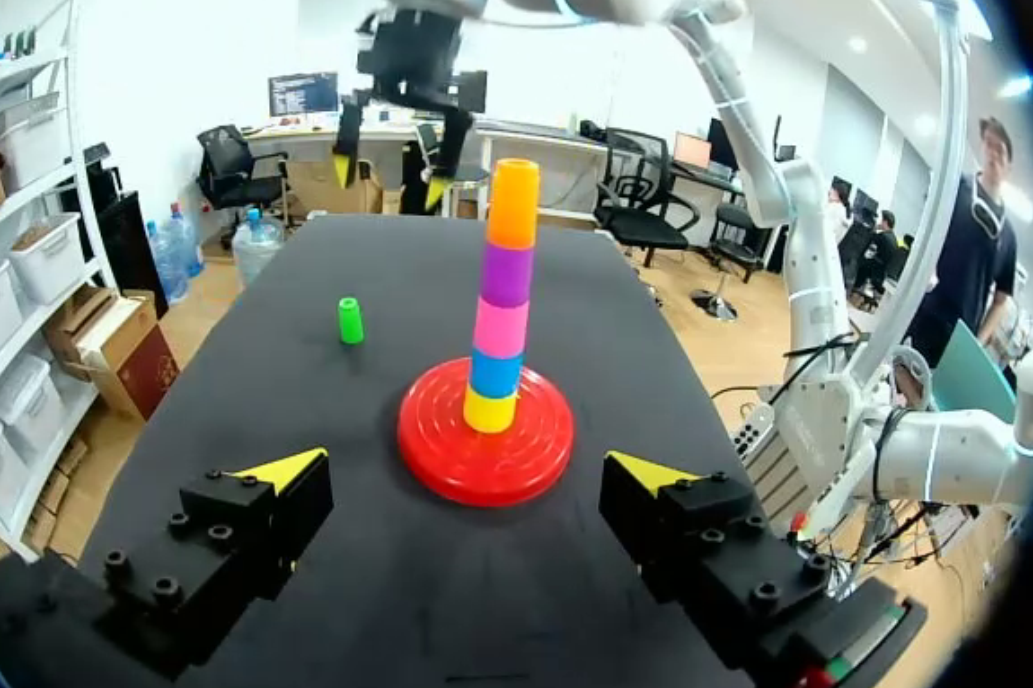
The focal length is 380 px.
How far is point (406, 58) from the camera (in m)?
0.256
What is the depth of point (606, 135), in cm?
234.3
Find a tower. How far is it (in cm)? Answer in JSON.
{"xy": [502, 286], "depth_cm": 27.6}
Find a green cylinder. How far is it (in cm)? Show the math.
Pixel: (351, 320)
Edge pixels: (347, 296), (352, 345)
Size in pixels = √((352 - 347)² + (345 - 296)²) = 49 px
Real size ≈ 6.3 cm
Depth = focal length × real size / size in pixels = 380 × 6.3 / 49 = 48.9 cm
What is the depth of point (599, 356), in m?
0.493
